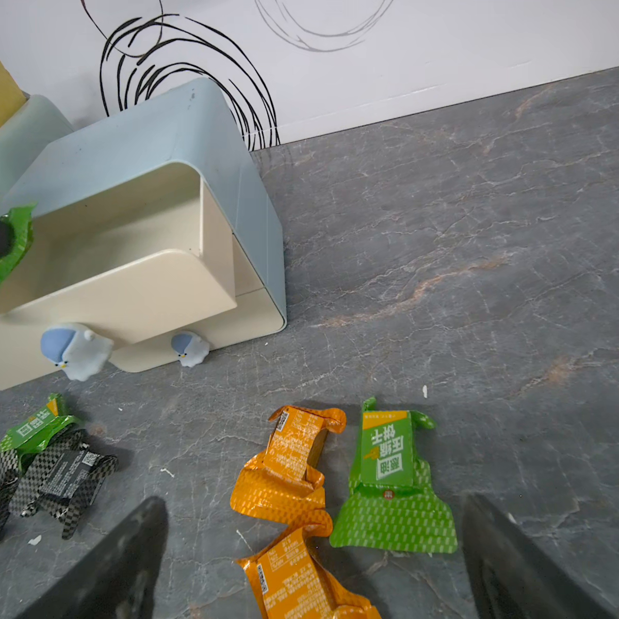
### Quick one: depth of the green packet @ 393,512?
198 mm

### How far left or right should I steer the arm to line up with the green packet @ 393,512?
43 mm to the right

### What is the depth gap between the gripper fingertips and the orange packet @ 279,491, along the approach direction only?
86 mm

### how far left-right is the orange packet @ 279,491 relative to the hand
24 mm to the left

### Should the arm shift up or down, in the image from its camera, to be aimed at the green packet @ 393,512?
down

